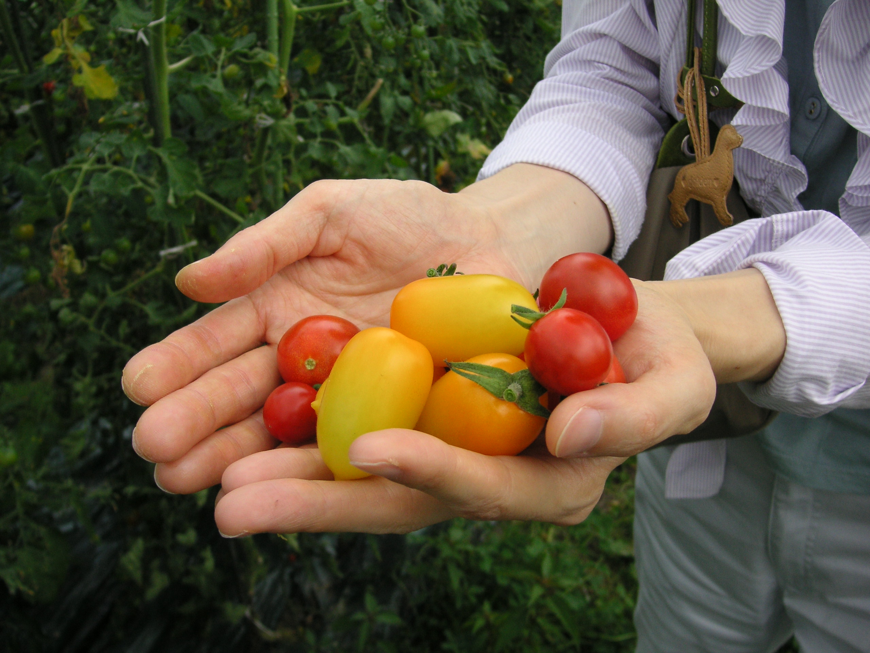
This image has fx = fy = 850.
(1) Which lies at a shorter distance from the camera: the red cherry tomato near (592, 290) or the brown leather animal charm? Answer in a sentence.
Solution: Of the red cherry tomato near (592, 290) and the brown leather animal charm, the camera is closer to the red cherry tomato.
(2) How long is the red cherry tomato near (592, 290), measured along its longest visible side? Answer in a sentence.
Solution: The actual length of the red cherry tomato near (592, 290) is close to 1.4 inches.
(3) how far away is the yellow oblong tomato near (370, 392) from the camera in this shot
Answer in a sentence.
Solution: The yellow oblong tomato near (370, 392) has a depth from the camera of 11.4 inches.
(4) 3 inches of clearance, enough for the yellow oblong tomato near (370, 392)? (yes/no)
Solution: yes
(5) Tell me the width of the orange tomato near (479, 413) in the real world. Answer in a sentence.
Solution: From the image, the width of the orange tomato near (479, 413) is estimated at 1.6 inches.
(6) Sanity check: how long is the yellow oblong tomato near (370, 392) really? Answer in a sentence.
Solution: The estimated length of the yellow oblong tomato near (370, 392) is 2.0 inches.
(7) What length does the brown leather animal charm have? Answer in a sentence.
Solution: The length of the brown leather animal charm is about 1.8 inches.
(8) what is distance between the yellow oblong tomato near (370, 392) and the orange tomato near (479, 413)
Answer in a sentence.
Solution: The yellow oblong tomato near (370, 392) and the orange tomato near (479, 413) sit about 1.5 inches from each other.
